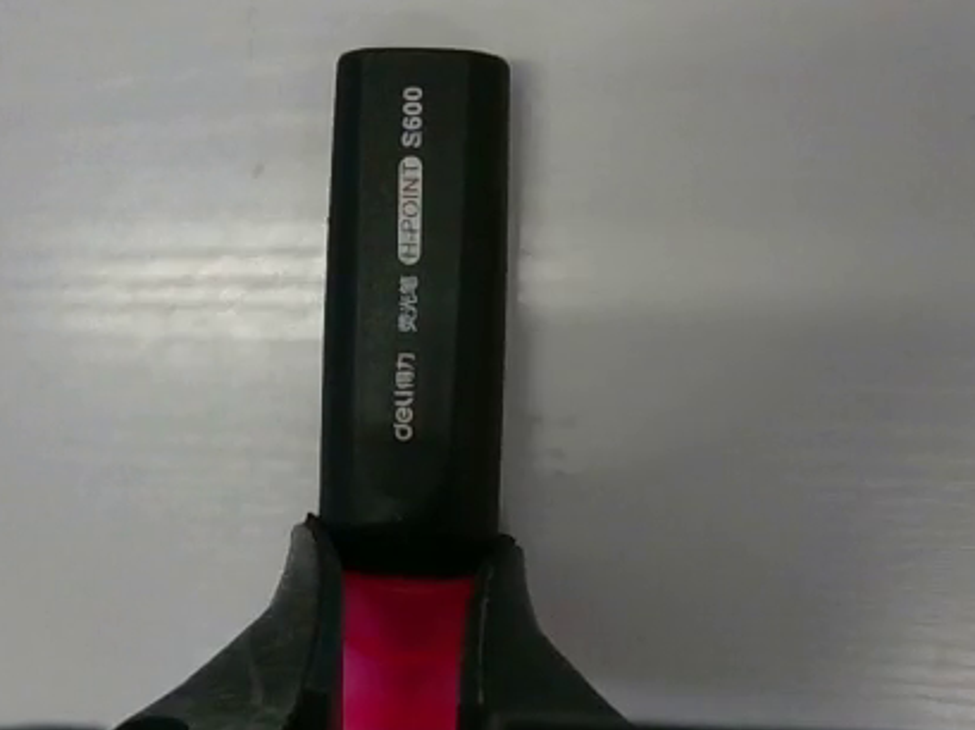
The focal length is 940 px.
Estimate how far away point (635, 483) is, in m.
0.143
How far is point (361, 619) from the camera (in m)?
0.139
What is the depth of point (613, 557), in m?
0.146
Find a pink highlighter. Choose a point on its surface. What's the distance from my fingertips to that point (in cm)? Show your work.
Where the fingertips would meet: pixel (420, 559), depth ≈ 14.9 cm
Pink highlighter: pixel (413, 421), depth ≈ 13.2 cm
Ahead = object depth - fingertip depth = 13.2 - 14.9 = -1.7 cm
Right of the fingertips ≈ 0.0 cm
Down from the fingertips ≈ -2.2 cm
Total distance = √(ahead² + right² + down²) = √((-1.7)² + 0.0² + (-2.2)²) = 2.8 cm
